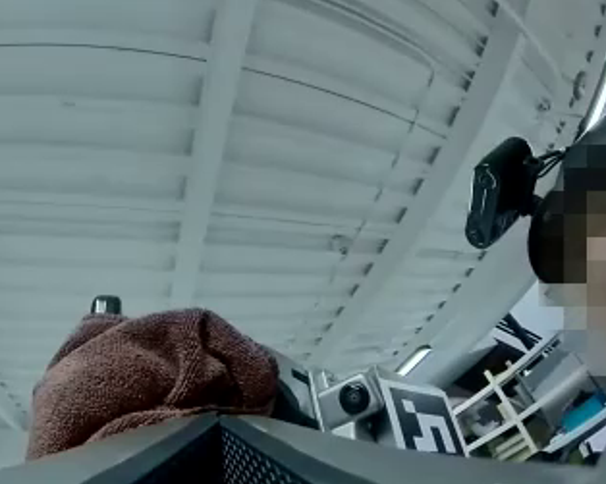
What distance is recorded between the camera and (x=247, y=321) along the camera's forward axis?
2.145 metres

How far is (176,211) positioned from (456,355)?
434.0cm

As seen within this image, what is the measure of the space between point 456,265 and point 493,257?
531 millimetres

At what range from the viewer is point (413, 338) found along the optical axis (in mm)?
3699

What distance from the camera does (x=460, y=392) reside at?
530.7cm

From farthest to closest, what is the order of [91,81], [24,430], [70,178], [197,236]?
[24,430], [197,236], [70,178], [91,81]

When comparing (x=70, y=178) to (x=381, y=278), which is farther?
(x=381, y=278)

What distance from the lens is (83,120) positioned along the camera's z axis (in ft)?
2.983

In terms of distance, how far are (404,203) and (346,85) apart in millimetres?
935

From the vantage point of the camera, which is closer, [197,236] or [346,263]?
[197,236]

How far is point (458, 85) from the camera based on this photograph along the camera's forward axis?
5.168 ft

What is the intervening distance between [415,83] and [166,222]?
147.5cm

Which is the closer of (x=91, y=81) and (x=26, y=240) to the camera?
(x=91, y=81)

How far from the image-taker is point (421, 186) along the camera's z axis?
1948 millimetres

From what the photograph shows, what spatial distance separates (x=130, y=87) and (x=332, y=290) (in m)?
1.898

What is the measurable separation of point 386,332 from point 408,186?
6.316 ft

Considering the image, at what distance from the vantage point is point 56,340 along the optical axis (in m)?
1.504

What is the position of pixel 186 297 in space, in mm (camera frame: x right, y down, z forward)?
(-709, 345, 1663)

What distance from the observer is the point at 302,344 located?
8.870ft

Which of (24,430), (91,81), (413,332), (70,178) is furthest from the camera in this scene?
(413,332)

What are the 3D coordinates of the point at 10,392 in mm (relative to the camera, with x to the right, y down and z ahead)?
(-2686, 1440, 1635)

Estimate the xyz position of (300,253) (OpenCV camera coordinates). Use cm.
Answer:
(-1.7, 7.3, 189.1)

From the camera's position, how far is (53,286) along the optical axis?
1.263 meters
